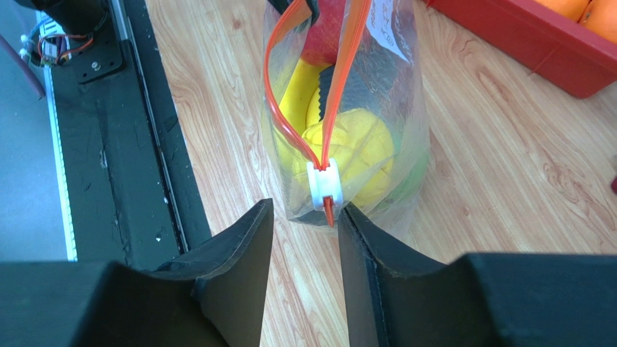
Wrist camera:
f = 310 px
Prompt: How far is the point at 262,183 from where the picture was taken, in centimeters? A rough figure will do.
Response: 36 centimeters from the camera.

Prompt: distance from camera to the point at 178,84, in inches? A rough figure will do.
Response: Somewhere near 16 inches.

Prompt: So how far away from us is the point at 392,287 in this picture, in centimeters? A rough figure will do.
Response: Roughly 5 centimeters.

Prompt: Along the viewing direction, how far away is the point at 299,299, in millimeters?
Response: Roughly 316 millimeters from the viewpoint.

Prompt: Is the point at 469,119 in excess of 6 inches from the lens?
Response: yes

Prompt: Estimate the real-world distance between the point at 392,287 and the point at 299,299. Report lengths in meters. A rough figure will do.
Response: They're about 0.29 meters apart.

